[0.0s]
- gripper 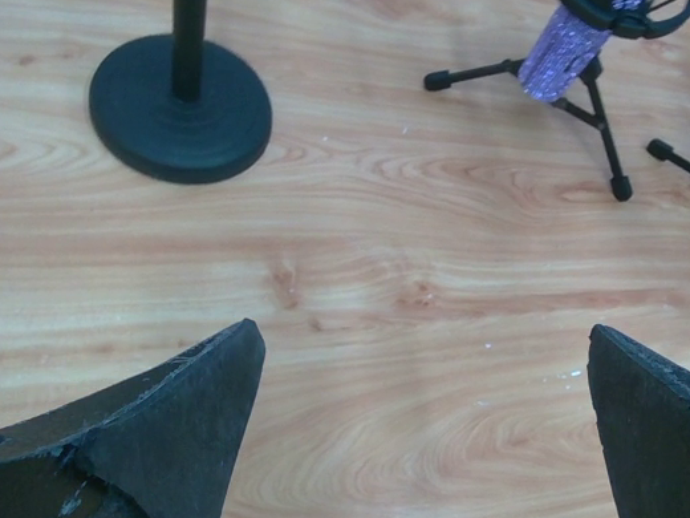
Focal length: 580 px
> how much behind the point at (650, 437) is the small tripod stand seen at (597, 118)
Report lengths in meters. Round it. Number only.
0.35
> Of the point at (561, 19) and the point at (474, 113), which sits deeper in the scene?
point at (474, 113)
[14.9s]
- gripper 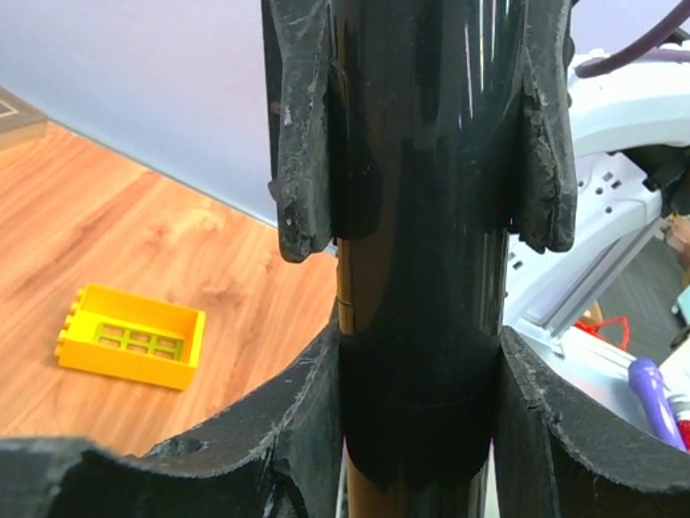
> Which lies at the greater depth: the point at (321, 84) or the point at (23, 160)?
point at (23, 160)
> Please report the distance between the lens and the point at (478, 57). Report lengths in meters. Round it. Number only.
0.09
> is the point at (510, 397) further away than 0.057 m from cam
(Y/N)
Y
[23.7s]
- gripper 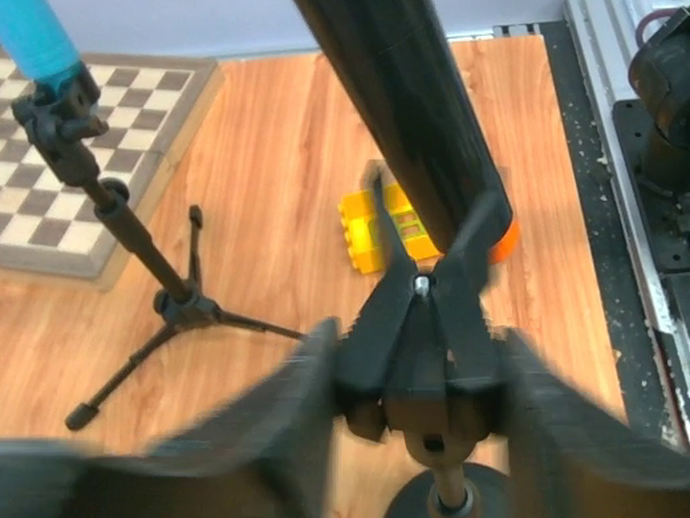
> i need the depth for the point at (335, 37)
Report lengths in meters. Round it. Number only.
0.16
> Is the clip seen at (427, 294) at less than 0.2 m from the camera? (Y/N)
Y
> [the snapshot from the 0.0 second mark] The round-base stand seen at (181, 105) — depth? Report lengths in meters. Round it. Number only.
0.38
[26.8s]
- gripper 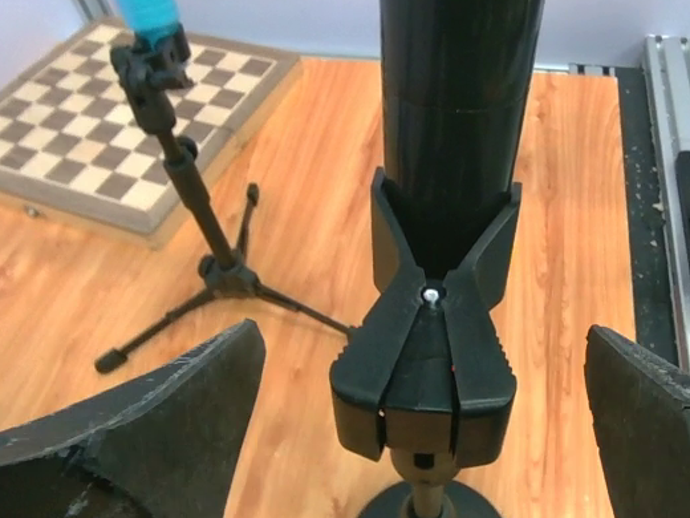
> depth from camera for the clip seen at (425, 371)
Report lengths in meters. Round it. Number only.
0.12
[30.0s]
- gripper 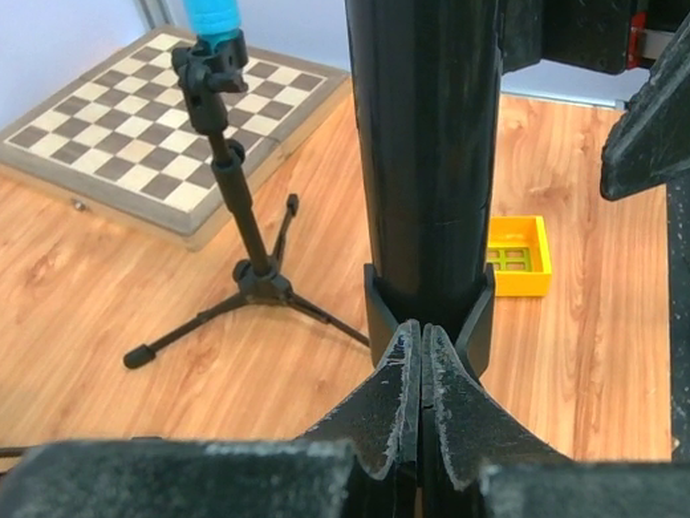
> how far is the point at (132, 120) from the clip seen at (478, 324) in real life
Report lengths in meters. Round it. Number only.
0.59
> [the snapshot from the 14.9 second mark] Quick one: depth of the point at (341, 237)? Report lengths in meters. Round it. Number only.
0.11
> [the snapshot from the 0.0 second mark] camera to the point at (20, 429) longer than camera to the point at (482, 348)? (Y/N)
N
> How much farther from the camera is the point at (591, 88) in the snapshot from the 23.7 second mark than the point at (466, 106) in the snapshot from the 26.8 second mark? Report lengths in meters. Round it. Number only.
0.45
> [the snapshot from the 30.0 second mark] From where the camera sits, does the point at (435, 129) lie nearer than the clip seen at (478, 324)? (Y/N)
Y
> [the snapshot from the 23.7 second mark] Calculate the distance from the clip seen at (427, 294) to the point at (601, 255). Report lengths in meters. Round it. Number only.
0.39
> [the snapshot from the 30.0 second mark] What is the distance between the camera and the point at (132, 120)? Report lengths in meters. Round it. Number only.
0.66
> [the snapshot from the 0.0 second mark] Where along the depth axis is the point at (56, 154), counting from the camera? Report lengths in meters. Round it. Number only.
0.36
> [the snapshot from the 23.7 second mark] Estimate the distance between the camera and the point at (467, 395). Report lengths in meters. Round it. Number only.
0.11
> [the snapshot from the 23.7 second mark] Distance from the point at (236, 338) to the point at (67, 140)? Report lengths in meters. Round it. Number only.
0.21
